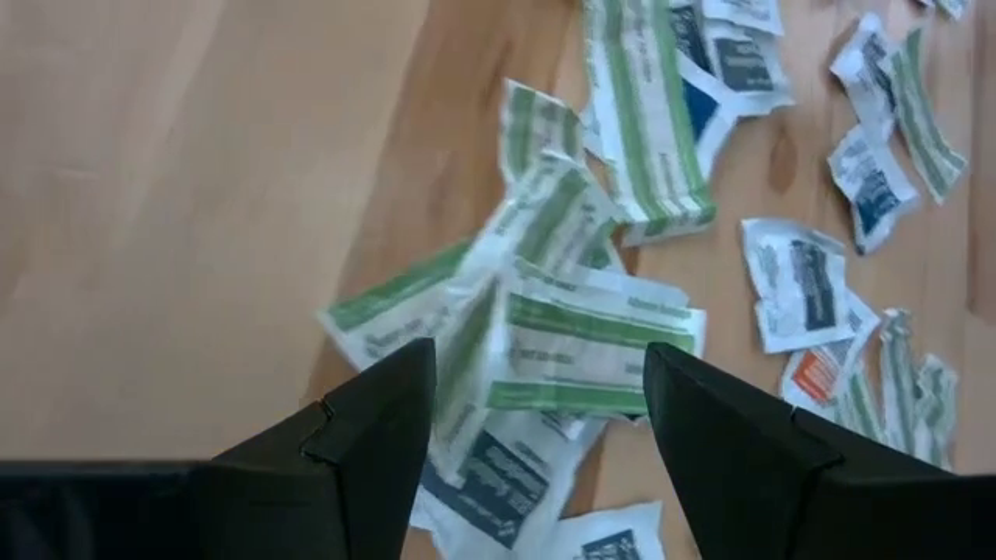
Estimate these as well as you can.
Vertical direction of the green-striped bandage packet at (662, 196) from the green-white strip packet at (582, 329) in the frame: up
Toward the green-striped bandage packet at (662, 196), the green strip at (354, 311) must move in the image in this vertical direction: up.
For the green strip to get to the green-white strip packet at (582, 329), it must be dragged across the image to the right.
To line up with the green-striped bandage packet at (662, 196), the gripper should sidestep right.
